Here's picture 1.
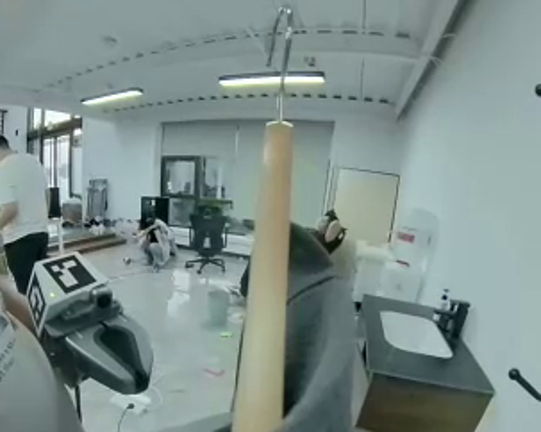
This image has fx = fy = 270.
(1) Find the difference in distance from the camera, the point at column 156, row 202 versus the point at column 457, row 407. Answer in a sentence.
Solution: The depth gap between the point at column 457, row 407 and the farther point at column 156, row 202 is 4.15 m.
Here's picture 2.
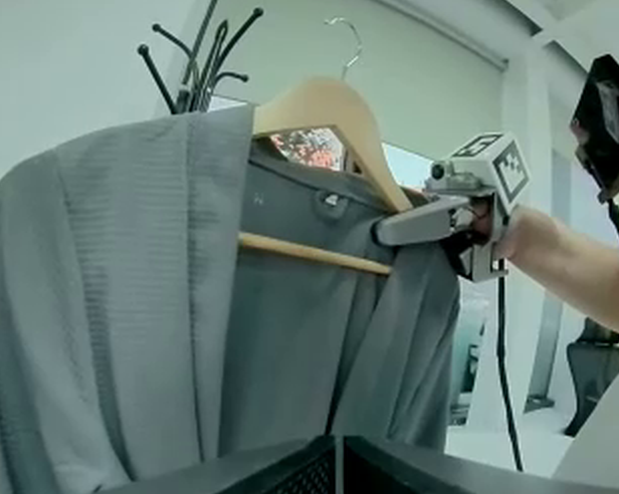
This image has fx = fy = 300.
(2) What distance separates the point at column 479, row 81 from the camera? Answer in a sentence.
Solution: Seen from the camera, the point at column 479, row 81 lies at a depth of 1.47 m.
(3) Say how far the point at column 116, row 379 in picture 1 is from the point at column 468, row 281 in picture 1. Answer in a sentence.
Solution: Between the point at column 116, row 379 in picture 1 and the point at column 468, row 281 in picture 1, the distance is 1.51 m.
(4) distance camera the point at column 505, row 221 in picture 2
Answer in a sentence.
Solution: The estimated depth of the point at column 505, row 221 in picture 2 from the camera is 0.28 m.
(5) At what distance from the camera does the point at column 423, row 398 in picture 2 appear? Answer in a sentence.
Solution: Measured from the camera, the point at column 423, row 398 in picture 2 is 0.30 m away.
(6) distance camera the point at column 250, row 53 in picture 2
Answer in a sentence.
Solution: Looking through the camera, the point at column 250, row 53 in picture 2 is about 1.13 m away.
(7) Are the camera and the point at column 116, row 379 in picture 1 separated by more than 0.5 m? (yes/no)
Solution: no
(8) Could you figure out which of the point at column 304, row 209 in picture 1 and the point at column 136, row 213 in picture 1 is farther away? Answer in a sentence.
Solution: Measured from the camera, the farther of the point at column 304, row 209 in picture 1 and the point at column 136, row 213 in picture 1 is the point at column 136, row 213 in picture 1.
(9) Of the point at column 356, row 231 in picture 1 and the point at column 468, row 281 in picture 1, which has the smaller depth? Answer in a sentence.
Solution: Of the point at column 356, row 231 in picture 1 and the point at column 468, row 281 in picture 1, nearest the camera position is the point at column 468, row 281 in picture 1.
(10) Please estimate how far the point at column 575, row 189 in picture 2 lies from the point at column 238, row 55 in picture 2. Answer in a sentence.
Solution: The point at column 238, row 55 in picture 2 lies at a distance from the point at column 575, row 189 in picture 2 of about 2.42 m.
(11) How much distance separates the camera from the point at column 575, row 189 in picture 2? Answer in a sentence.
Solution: Measured from the camera, the point at column 575, row 189 in picture 2 is 1.84 m away.
